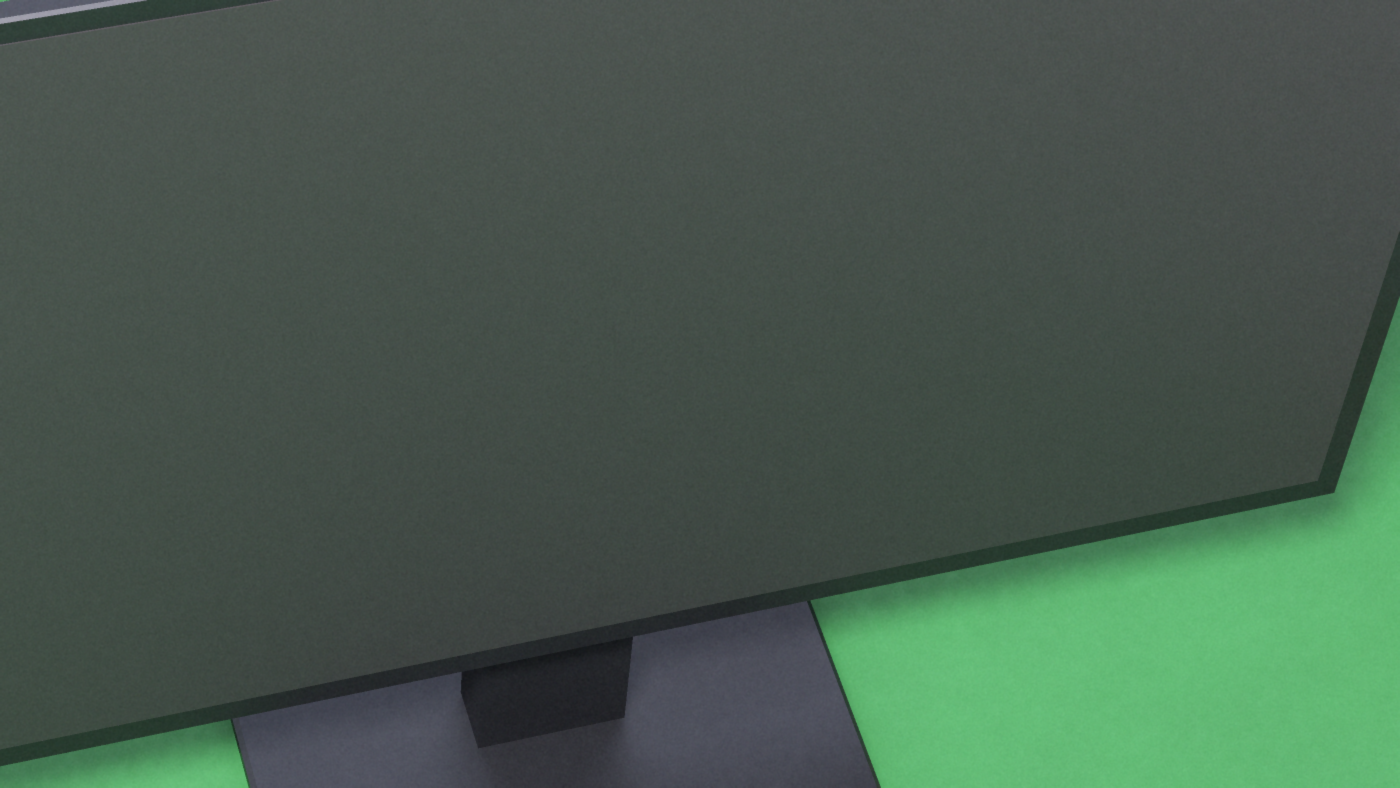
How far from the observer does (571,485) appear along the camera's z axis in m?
1.31

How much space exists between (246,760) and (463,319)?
0.27m

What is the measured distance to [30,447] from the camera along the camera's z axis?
1209 mm

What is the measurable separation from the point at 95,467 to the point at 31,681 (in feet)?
0.37

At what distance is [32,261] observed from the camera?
1.14 metres

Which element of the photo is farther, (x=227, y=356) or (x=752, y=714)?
(x=752, y=714)

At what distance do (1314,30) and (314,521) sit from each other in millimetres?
353

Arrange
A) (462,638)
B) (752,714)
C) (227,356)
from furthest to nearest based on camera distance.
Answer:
(752,714) → (462,638) → (227,356)

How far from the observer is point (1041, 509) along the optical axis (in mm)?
1402

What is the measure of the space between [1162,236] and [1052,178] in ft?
0.20

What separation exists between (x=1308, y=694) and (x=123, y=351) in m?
0.52

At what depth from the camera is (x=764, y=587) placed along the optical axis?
1.39 m

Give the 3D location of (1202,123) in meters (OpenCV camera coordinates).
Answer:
(0.158, -0.085, 1.253)

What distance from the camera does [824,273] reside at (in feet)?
4.12

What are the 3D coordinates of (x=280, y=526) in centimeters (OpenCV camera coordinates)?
(-13.5, 4.3, 127.8)

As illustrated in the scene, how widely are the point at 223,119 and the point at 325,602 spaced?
24.8 centimetres

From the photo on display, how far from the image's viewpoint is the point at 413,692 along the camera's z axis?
57.07 inches

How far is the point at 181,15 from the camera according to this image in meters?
1.08

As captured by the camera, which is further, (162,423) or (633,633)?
(633,633)

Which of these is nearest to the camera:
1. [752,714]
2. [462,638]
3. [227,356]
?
[227,356]

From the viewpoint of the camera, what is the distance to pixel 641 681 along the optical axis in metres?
1.46

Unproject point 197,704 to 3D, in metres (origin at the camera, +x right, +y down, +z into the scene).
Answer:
(-0.169, 0.105, 1.344)
